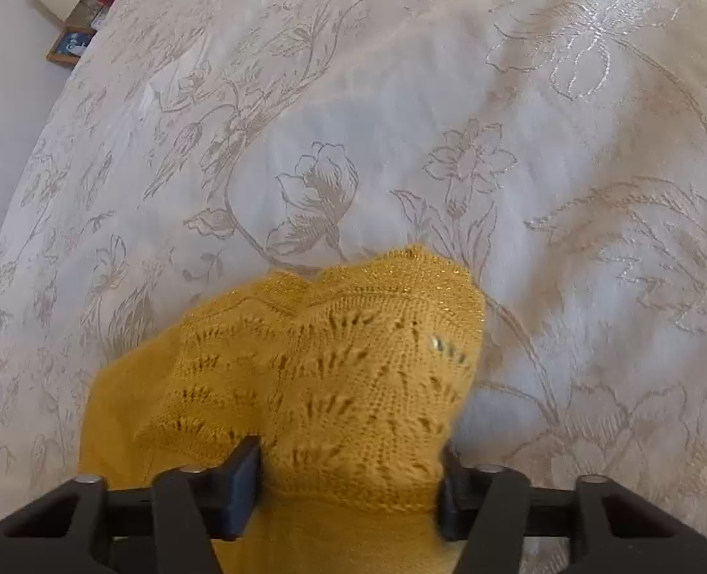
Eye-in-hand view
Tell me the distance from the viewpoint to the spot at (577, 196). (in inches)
5.1in.

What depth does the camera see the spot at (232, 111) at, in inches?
11.0in.

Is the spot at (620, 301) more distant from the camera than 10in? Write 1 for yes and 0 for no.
0

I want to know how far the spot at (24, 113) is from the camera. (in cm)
133.1cm.

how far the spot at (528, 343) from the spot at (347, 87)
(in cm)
13.9cm.

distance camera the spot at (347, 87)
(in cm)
20.1cm.

